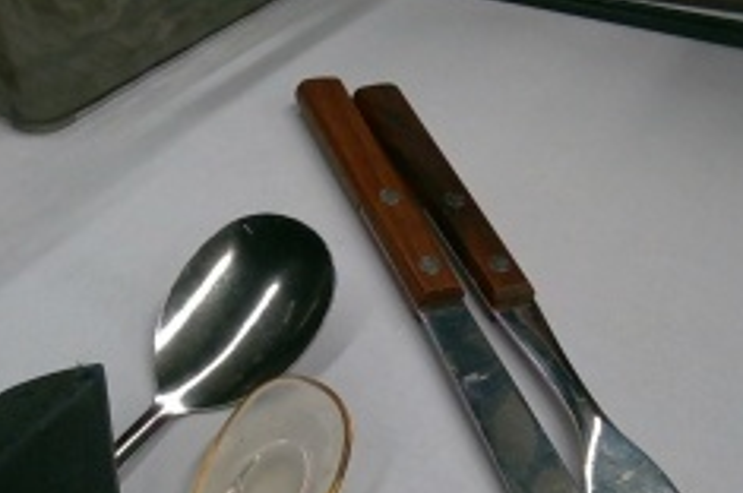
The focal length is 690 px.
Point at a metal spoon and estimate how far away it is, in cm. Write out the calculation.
Pixel: (238, 304)
Edge pixels: (167, 298), (255, 386)
Apparent size = sqrt((255 - 167)^2 + (386 - 298)^2) = 124 px
True size ≈ 3.0 cm
Distance = focal length * true size / apparent size = 690 * 3.0 / 124 = 16.7 cm
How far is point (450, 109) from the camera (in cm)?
24.3
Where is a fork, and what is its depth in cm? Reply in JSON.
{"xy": [602, 456], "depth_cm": 15.6}
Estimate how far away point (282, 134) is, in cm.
22.1
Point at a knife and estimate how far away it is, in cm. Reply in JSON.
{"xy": [475, 361], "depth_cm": 16.6}
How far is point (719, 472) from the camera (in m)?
0.16
